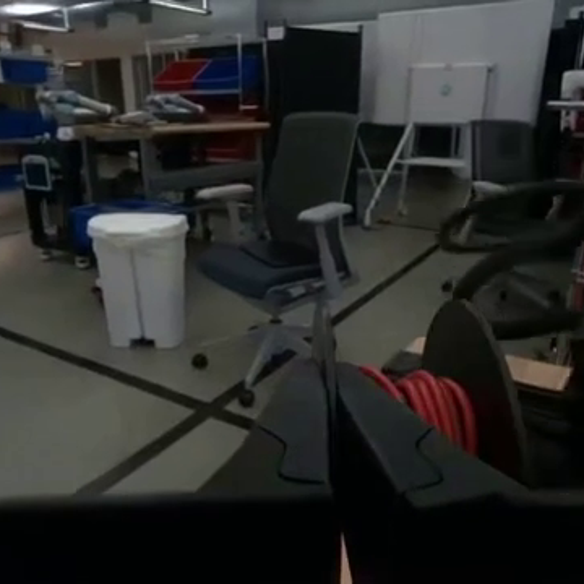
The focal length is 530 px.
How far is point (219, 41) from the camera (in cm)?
504.0
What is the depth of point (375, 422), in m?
0.077
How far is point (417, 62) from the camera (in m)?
4.486
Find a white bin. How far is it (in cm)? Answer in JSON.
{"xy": [141, 278], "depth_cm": 242.3}
